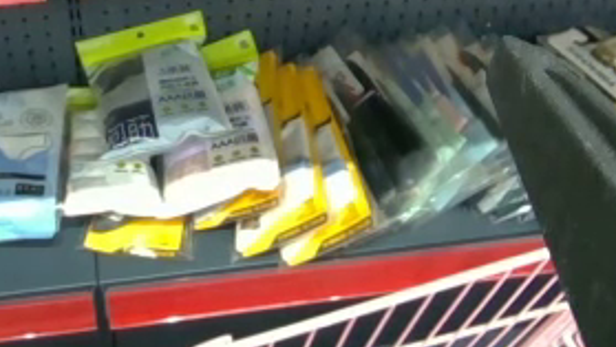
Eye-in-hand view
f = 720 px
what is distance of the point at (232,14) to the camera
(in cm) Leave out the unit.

86.4

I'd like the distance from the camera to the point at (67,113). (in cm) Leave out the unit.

80.6

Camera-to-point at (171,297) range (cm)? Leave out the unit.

74.5

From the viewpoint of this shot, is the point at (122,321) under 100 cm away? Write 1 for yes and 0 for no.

1

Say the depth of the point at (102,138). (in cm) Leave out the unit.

77.6

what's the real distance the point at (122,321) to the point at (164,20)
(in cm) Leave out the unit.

34.2

